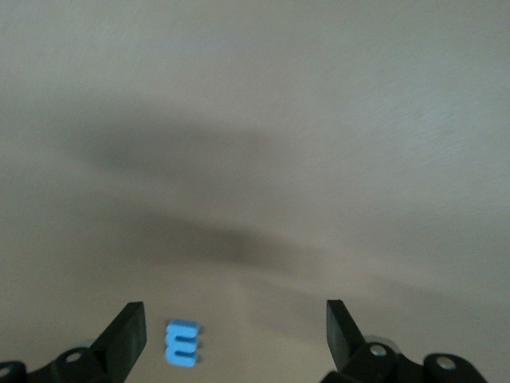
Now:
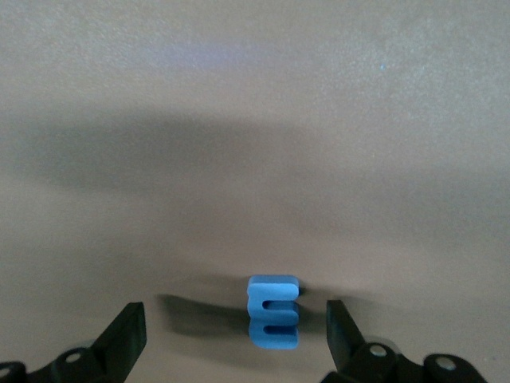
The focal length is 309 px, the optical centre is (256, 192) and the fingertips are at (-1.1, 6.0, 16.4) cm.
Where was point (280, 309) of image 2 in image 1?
[186, 342]
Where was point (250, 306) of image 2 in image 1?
[167, 339]
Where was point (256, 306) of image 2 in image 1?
[170, 339]
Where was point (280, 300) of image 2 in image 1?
[185, 336]
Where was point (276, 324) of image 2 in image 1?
[182, 352]
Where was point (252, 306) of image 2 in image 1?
[168, 338]
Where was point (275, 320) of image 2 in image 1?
[181, 349]
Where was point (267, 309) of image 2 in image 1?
[177, 341]
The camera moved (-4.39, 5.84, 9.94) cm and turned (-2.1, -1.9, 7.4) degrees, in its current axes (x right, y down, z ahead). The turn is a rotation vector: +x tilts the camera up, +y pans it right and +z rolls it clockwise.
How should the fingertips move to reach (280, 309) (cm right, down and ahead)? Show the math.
Same point in image 1: (186, 342)
Lens distortion: small
With the camera's turn undone = (186, 342) rotated by (2.1, 1.9, -7.4) degrees = (216, 334)
Shift in x = 216 − 280 = -64 px
Pixels from centre = 216 − 256 = -40 px
Depth = (focal length × move right − pixels from centre × move ahead) ÷ shift = (309 × (-4.39) − (-40) × 9.94) ÷ (-64) = (-1356.51 − (-397.6)) ÷ (-64) = -958.91 ÷ (-64) = 15.0 cm
Right of the camera = (x − centre x) × depth ÷ focal length = (280 − 256) × 15.0 ÷ 309 = 1.2 cm
Down from the camera = (y − centre y) × depth ÷ focal length = (309 − 192) × 15.0 ÷ 309 = 5.7 cm
From the fingertips = (right, down, depth) − fingertips = (1.2, 5.7, 15.0) − (-1.1, 6.0, 16.4) = (2.3, -0.3, -1.4) cm
Between the fingers? maybe
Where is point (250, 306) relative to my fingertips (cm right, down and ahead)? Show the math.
Same point in image 1: (167, 339)
Lens distortion: small
With the camera's turn undone = (167, 339) rotated by (2.1, 1.9, -7.4) degrees = (198, 334)
Shift in x = 198 − 250 = -52 px
Pixels from centre = 198 − 256 = -58 px
Depth = (focal length × move right − pixels from centre × move ahead) ÷ shift = (309 × (-4.39) − (-58) × 9.94) ÷ (-52) = (-1356.51 − (-576.52)) ÷ (-52) = -779.99 ÷ (-52) = 15.0 cm
Right of the camera = (x − centre x) × depth ÷ focal length = (250 − 256) × 15.0 ÷ 309 = -0.3 cm
Down from the camera = (y − centre y) × depth ÷ focal length = (306 − 192) × 15.0 ÷ 309 = 5.5 cm
From the fingertips = (right, down, depth) − fingertips = (-0.3, 5.5, 15.0) − (-1.1, 6.0, 16.4) = (0.8, -0.5, -1.4) cm
Between the fingers? yes
